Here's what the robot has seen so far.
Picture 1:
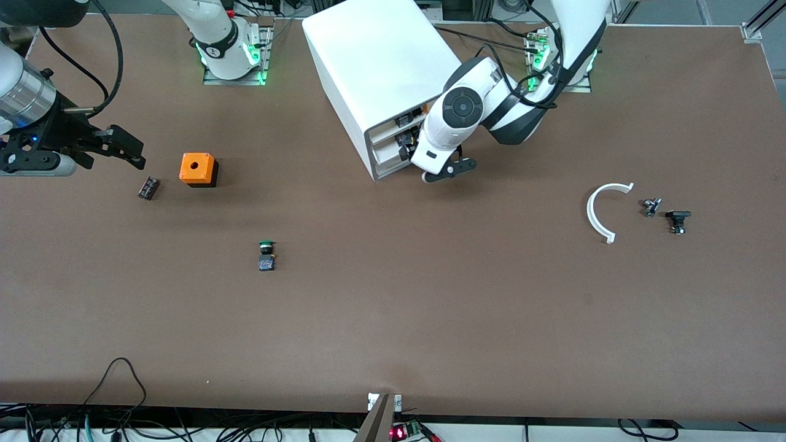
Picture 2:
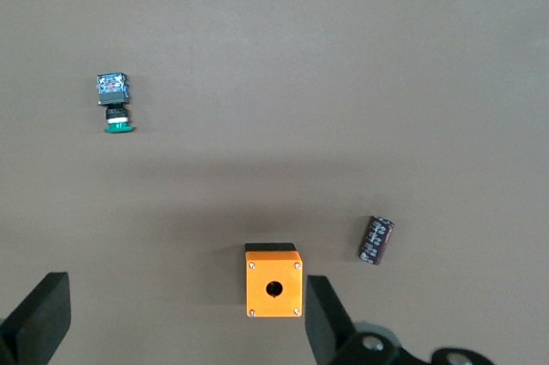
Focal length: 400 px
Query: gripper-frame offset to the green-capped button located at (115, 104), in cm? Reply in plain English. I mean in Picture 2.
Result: Looks like 12.3 cm to the left, 6.2 cm up and 38.5 cm forward.
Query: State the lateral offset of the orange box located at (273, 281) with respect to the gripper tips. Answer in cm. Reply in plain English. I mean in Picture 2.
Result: Maybe 8.7 cm to the right.
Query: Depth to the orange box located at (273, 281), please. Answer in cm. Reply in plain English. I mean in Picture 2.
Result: Looks like 53.1 cm.
